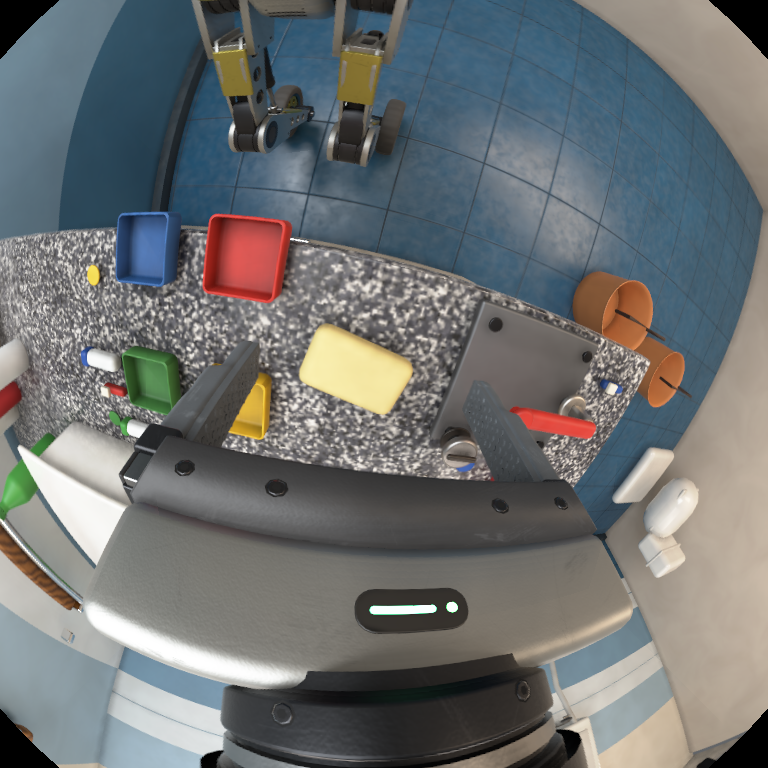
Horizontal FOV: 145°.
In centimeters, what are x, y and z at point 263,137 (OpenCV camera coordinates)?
(-26.2, -53.7, 46.9)

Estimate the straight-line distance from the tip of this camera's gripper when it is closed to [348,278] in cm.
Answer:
17.0

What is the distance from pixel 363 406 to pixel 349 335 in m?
0.08

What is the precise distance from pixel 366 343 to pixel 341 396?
63 millimetres

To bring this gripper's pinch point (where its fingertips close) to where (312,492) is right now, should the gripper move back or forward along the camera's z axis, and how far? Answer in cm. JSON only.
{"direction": "back", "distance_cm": 9.5}

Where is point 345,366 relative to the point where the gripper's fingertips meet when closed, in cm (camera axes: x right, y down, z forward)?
(-3.0, -1.4, 14.8)

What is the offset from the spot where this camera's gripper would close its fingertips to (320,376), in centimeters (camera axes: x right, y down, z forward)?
(-5.6, -0.5, 15.2)

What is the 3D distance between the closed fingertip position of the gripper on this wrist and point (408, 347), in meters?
0.18

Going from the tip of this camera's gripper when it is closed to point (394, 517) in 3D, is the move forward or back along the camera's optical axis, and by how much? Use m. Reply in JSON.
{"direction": "back", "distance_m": 0.096}

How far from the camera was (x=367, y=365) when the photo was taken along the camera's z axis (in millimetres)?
301

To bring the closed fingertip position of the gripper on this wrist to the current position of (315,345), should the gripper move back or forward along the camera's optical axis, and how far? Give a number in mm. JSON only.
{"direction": "forward", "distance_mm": 138}

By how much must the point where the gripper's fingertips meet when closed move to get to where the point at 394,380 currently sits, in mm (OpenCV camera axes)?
(19, 0, 157)

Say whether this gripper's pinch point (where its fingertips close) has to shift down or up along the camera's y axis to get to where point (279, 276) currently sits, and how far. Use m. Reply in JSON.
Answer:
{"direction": "up", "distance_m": 0.098}

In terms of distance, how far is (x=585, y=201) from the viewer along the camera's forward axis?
0.93 metres

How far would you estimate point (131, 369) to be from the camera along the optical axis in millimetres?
305

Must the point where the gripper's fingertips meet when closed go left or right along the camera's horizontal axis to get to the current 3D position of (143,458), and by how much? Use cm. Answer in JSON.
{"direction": "left", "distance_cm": 5.5}

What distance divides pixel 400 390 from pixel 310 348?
0.338 feet

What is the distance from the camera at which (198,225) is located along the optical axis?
0.95m

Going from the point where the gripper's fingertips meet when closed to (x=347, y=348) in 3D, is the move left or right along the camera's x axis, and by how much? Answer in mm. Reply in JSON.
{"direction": "left", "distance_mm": 27}

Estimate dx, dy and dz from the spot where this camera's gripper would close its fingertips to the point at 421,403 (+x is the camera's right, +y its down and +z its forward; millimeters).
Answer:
(53, 26, 208)
